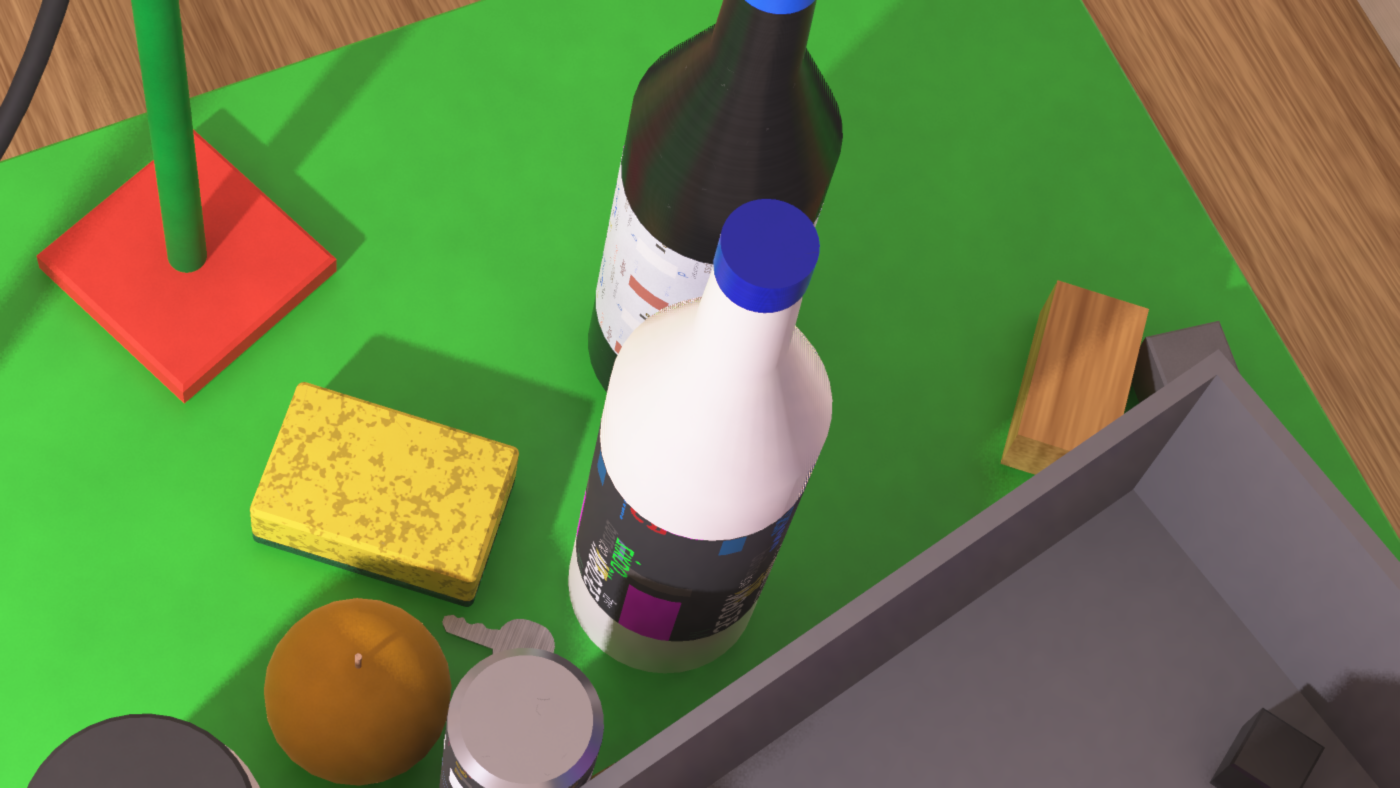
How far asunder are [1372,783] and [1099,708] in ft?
0.37

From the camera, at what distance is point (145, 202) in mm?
1085

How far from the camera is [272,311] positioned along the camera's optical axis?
1074 mm

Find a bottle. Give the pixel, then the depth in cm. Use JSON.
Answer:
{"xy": [703, 453], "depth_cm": 86.3}

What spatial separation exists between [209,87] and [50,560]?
1019mm

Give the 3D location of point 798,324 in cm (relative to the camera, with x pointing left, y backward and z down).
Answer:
(-4.2, -111.5, -2.9)

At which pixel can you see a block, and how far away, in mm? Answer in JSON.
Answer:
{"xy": [1073, 375], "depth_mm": 1083}

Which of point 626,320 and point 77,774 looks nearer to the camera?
point 77,774

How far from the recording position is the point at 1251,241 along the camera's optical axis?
2057 mm

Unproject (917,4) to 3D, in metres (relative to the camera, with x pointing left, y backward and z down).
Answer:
(-0.098, -1.187, -0.175)

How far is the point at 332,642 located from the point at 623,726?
5.11 inches

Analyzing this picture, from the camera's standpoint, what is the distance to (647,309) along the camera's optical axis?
1003 mm

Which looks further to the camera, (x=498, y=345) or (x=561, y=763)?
(x=498, y=345)

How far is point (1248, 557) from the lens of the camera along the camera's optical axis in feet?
3.43

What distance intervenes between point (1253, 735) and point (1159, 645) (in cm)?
5.9

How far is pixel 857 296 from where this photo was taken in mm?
1124

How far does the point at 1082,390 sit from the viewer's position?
1.08 metres

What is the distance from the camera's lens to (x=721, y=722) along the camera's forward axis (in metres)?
0.92

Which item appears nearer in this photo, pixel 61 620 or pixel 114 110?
pixel 61 620
